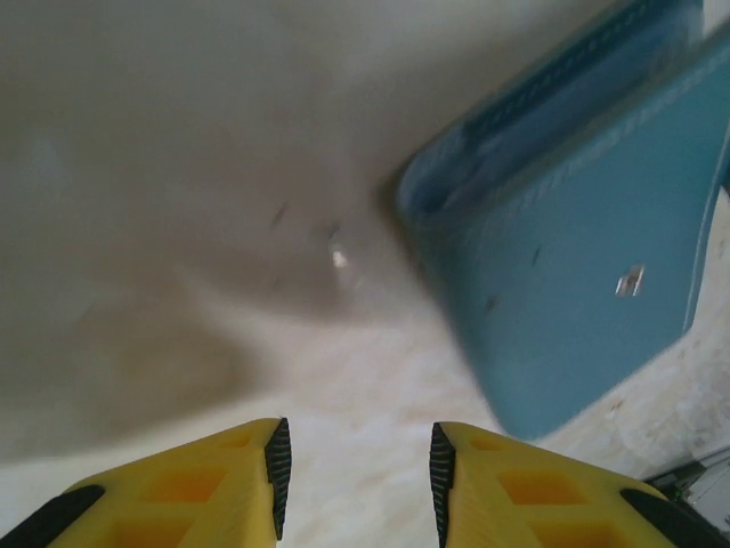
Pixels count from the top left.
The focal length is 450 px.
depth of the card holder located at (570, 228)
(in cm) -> 9.2
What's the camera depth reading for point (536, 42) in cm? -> 8.4
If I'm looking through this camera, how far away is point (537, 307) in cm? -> 10.4
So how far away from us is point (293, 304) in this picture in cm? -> 9.2
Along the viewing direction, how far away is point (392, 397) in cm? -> 12.8
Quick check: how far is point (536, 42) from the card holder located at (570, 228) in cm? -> 3.7
